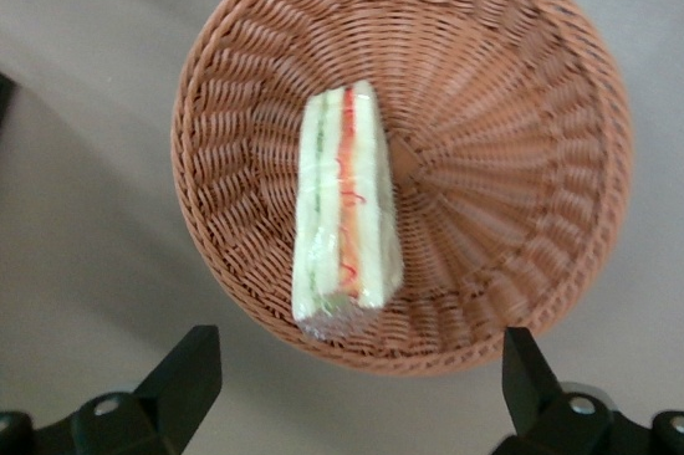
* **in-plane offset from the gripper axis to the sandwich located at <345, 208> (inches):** left 0.8, up 0.7
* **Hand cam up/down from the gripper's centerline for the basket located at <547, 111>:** up
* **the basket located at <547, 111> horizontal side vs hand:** right
